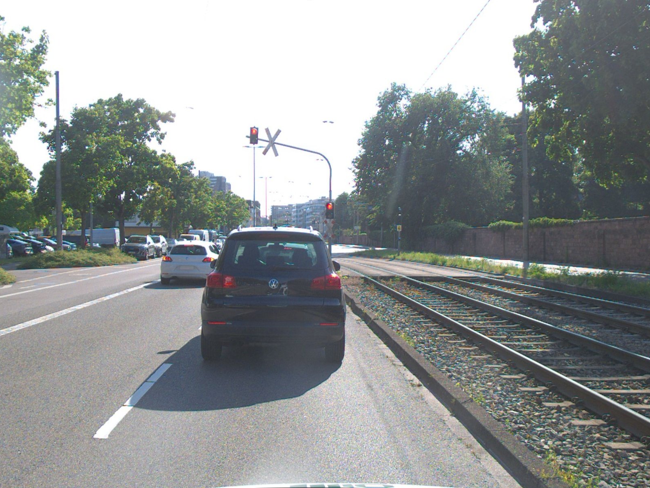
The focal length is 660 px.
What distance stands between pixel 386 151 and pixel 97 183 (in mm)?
38624

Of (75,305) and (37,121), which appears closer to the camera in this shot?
(75,305)

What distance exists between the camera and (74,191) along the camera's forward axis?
129 ft

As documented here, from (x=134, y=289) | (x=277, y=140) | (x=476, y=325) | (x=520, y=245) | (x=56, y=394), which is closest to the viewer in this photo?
(x=56, y=394)

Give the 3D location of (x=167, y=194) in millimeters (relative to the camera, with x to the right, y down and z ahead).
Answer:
(-15266, -4518, 63169)

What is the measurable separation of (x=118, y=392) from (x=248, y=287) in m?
1.87

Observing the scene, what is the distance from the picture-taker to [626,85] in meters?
21.1

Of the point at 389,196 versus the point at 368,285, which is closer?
the point at 368,285

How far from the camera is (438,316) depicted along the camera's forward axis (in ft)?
42.5

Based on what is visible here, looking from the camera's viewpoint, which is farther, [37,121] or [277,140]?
[277,140]

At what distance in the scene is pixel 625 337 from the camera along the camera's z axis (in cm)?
1068

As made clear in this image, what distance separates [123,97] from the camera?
4950 centimetres

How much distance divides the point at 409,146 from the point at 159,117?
98.0 ft

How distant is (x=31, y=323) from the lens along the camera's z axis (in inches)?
445

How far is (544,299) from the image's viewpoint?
1782cm

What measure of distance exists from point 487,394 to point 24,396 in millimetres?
4486

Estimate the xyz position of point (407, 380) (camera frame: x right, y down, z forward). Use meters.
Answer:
(0.93, 1.47, 7.45)

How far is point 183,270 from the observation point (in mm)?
20570

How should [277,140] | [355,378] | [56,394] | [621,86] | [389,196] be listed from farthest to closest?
[389,196] > [277,140] > [621,86] > [355,378] > [56,394]

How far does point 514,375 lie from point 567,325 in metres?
4.70

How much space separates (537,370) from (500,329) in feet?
13.3

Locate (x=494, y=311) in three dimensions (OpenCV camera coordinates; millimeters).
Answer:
(3659, 1384, 14276)

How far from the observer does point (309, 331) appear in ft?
24.8
